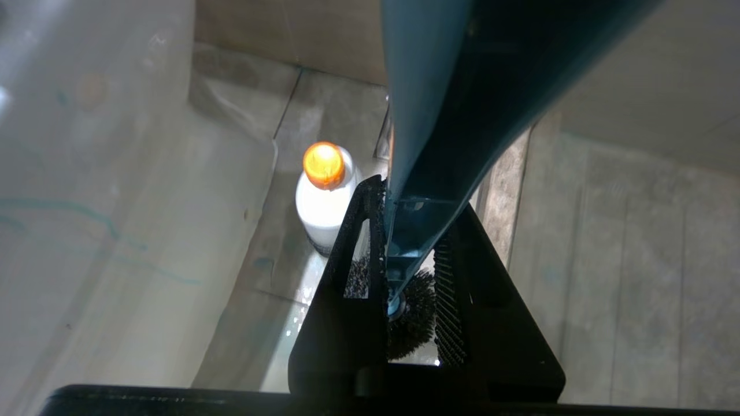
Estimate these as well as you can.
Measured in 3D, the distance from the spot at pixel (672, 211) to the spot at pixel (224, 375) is 676 millimetres.
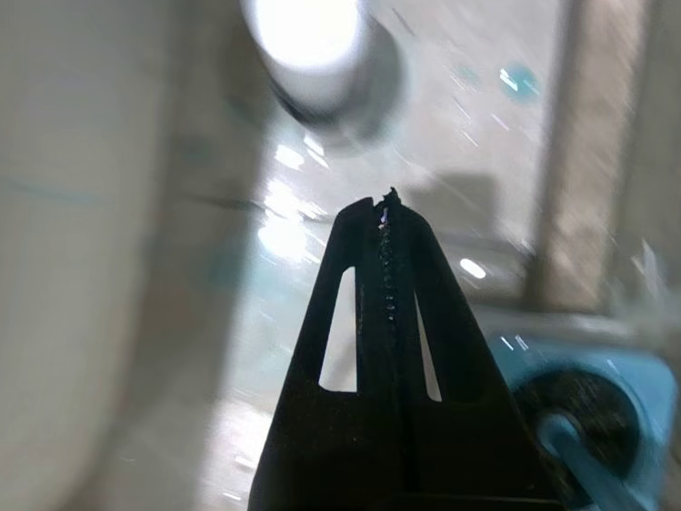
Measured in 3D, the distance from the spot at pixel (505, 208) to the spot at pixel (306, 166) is 162 millimetres.
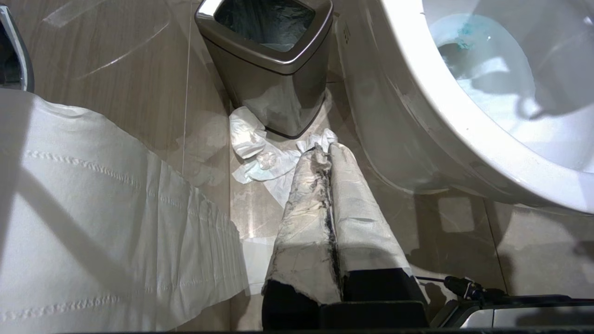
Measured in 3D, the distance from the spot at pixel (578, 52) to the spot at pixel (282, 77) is 439 millimetres.
